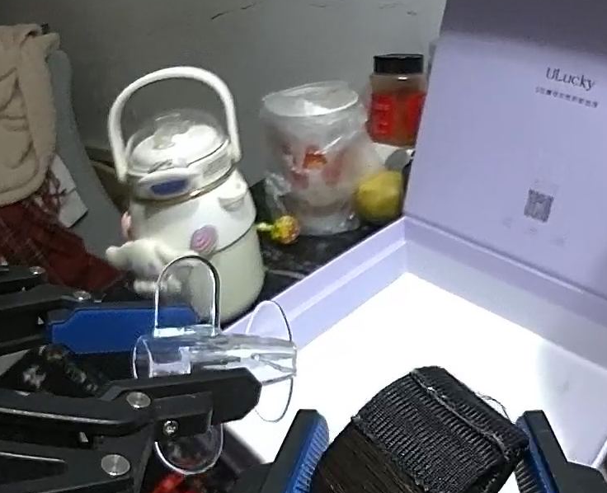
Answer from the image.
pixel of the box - (x=596, y=386)
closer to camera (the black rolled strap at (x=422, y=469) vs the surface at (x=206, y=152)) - The black rolled strap at (x=422, y=469)
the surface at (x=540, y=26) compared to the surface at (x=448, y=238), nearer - The surface at (x=540, y=26)
